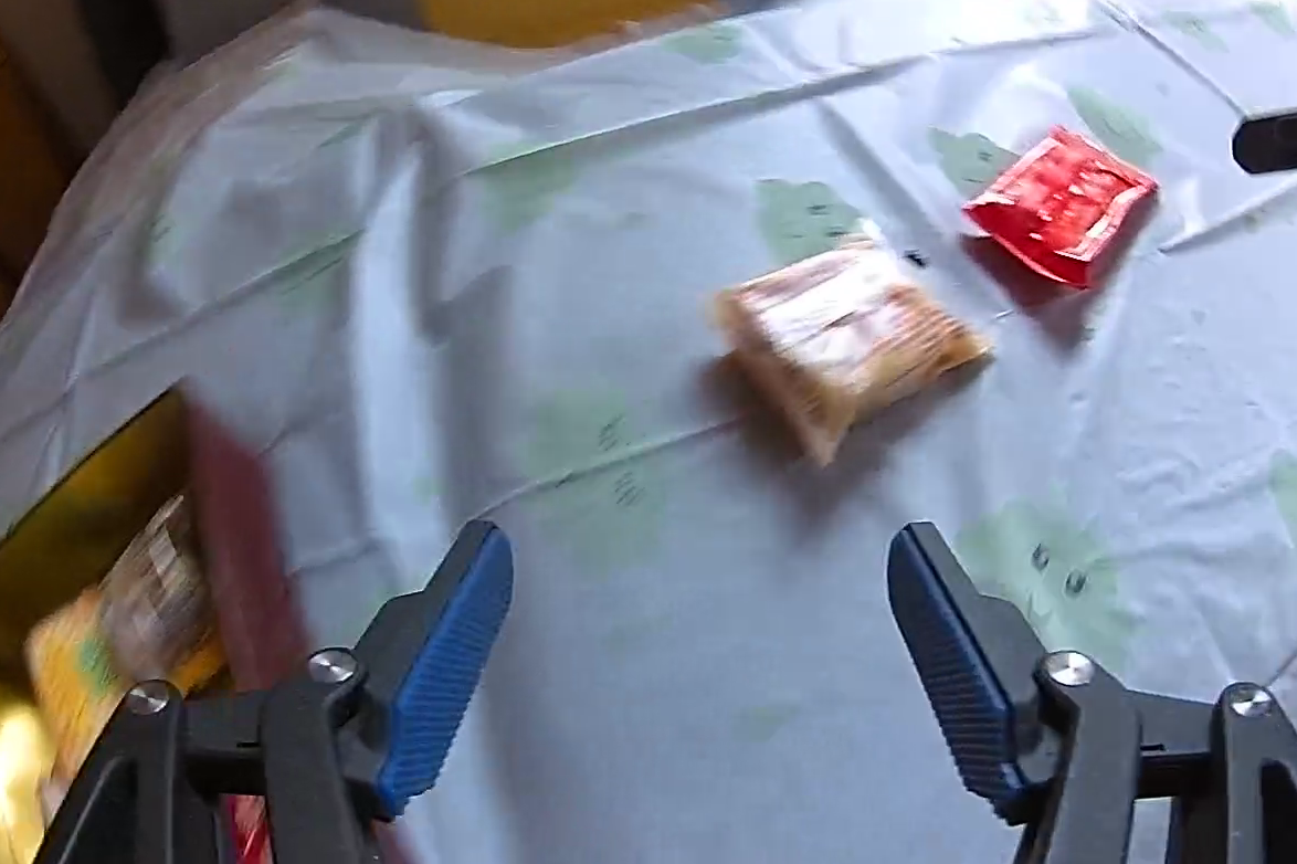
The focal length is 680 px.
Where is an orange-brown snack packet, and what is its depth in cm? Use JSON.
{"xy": [845, 338], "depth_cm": 20.9}
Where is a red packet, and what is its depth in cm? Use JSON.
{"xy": [1057, 207], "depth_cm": 25.0}
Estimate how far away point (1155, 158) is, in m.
0.280
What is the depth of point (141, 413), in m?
0.197
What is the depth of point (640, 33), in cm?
75.8
